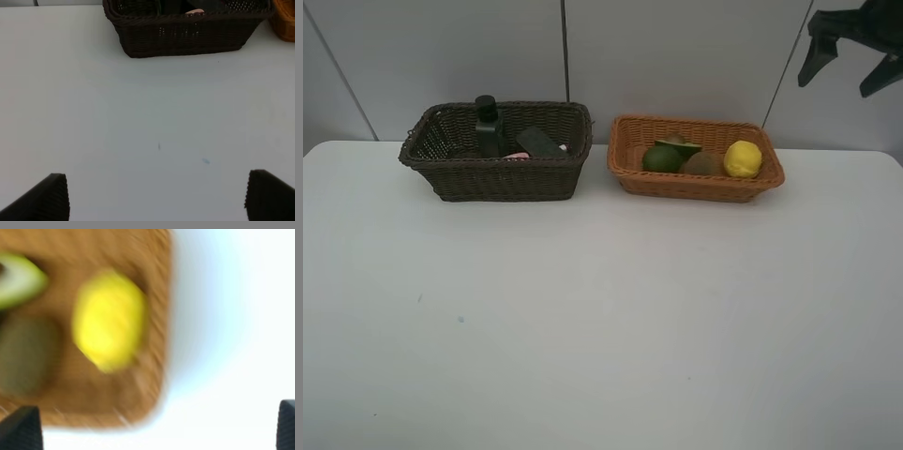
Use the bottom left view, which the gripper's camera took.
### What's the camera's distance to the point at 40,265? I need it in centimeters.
34.9 cm.

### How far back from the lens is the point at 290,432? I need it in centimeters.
10.9 cm.

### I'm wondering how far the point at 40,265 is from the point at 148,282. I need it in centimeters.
11.6 cm.

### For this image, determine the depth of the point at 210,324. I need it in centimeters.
33.5 cm.

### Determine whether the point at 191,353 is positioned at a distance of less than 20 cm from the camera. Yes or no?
No.

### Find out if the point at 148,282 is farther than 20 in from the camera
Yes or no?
No.

